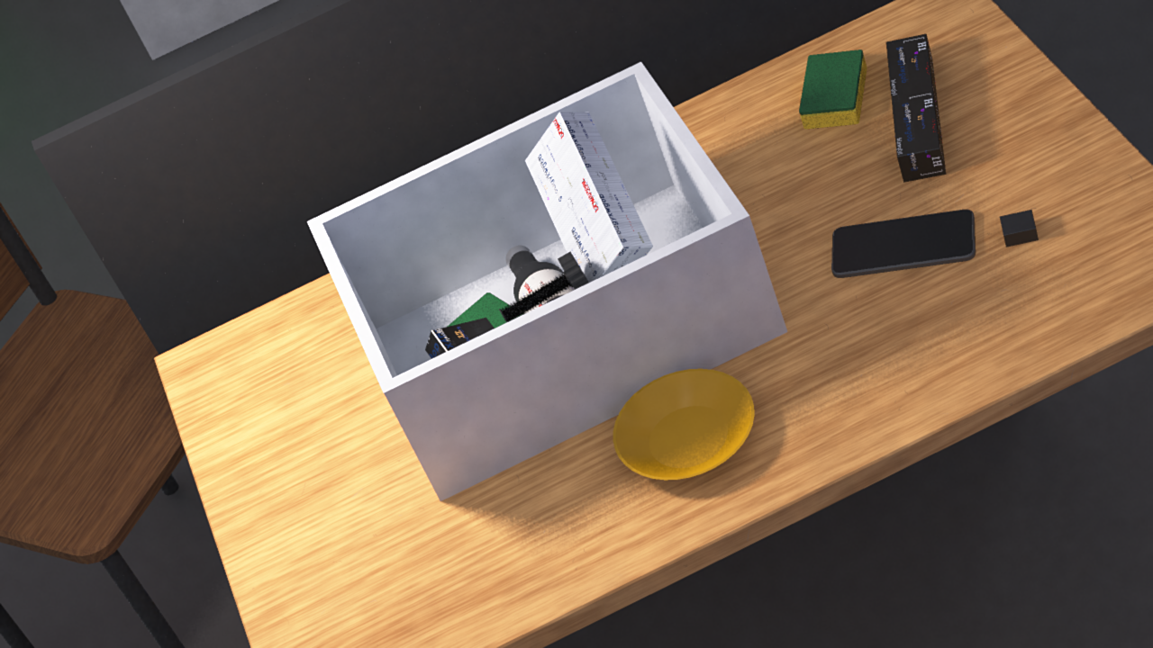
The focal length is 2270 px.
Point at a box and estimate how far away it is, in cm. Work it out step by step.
Location: (915, 108)
Opposite edges: (893, 110), (937, 105)
Span in pixels = √((937 - 893)² + (110 - 105)²) = 44 px
True span ≈ 4.8 cm
Depth = focal length × true span / span in pixels = 2270 × 4.8 / 44 = 247.6 cm
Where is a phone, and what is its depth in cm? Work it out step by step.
Location: (903, 243)
Opposite edges: (833, 253), (974, 233)
Span in pixels = √((974 - 833)² + (253 - 233)²) = 142 px
True span ≈ 15.0 cm
Depth = focal length × true span / span in pixels = 2270 × 15.0 / 142 = 239.8 cm
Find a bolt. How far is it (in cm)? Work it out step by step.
Location: (549, 290)
Opposite edges: (501, 312), (579, 267)
Span in pixels = √((579 - 501)² + (312 - 267)²) = 90 px
True span ≈ 9.4 cm
Depth = focal length × true span / span in pixels = 2270 × 9.4 / 90 = 237.1 cm
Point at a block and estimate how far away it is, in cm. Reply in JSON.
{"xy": [1019, 228], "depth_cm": 233.8}
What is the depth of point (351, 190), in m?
2.73
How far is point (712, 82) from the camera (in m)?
2.82
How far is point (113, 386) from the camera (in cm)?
327.6
